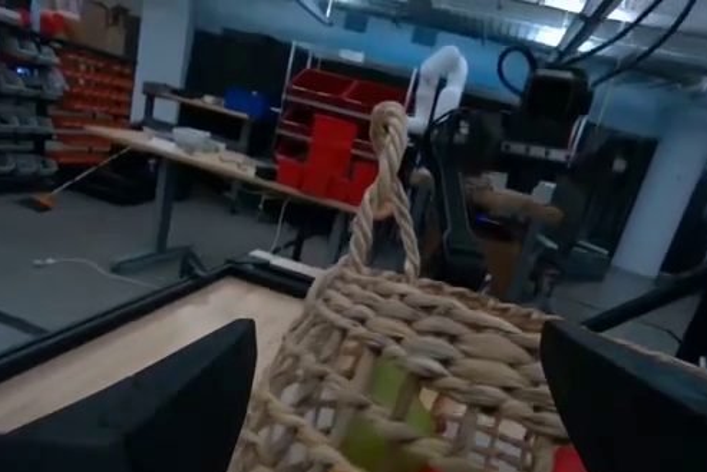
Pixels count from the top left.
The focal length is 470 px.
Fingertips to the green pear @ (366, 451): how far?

My estimate: 0.069m.

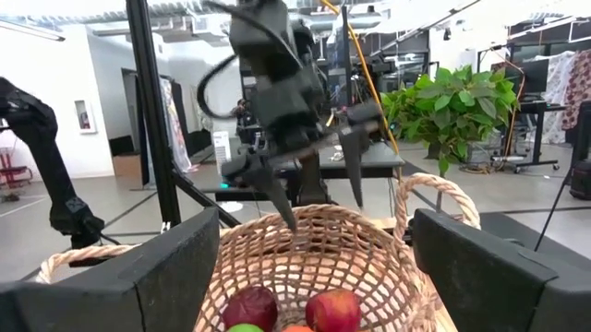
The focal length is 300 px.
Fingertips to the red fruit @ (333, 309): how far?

My estimate: 0.386m.

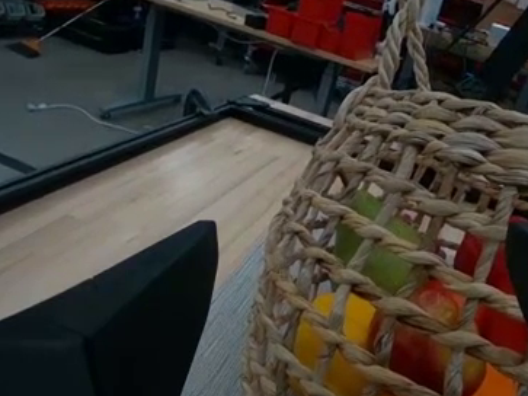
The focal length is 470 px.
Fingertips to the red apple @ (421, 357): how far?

My estimate: 0.081m.

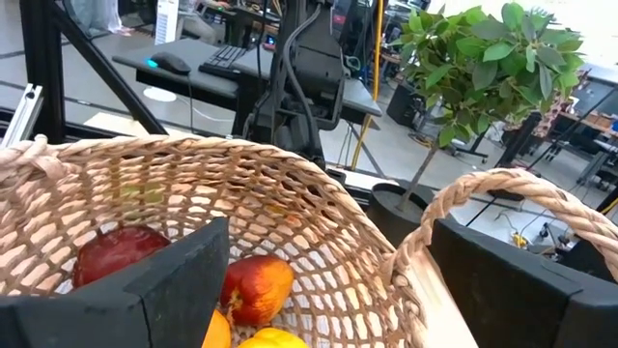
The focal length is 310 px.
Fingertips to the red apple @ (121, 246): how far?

My estimate: 0.288m.

